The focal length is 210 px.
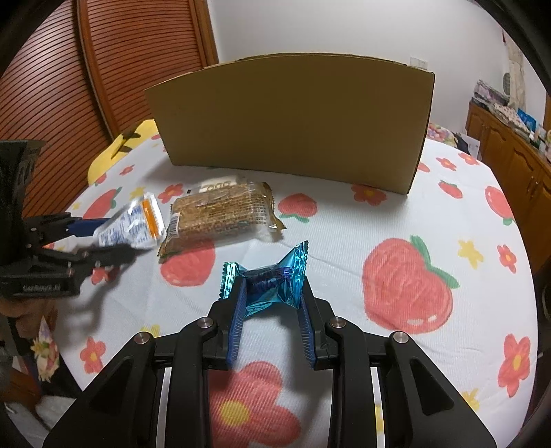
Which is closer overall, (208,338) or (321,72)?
(208,338)

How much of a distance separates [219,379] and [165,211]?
0.17 meters

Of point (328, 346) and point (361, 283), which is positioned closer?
point (328, 346)

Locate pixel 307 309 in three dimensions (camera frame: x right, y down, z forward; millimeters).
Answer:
(16, 36, 88)

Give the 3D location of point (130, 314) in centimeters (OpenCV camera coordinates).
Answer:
(-10.7, 6.6, 12.7)

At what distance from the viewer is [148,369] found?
52mm

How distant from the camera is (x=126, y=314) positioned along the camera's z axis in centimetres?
12.7

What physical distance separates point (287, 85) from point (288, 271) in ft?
0.47

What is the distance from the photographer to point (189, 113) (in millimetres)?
199

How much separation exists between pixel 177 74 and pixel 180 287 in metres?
1.15

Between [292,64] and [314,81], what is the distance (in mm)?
22

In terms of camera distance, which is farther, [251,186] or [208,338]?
[251,186]

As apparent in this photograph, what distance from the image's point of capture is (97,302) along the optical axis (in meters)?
0.13

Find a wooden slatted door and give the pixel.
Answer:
(113, 69)

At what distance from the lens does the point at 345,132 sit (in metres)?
0.16

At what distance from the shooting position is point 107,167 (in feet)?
1.79

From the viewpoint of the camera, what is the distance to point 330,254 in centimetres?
14.6

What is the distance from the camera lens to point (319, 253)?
14.9cm
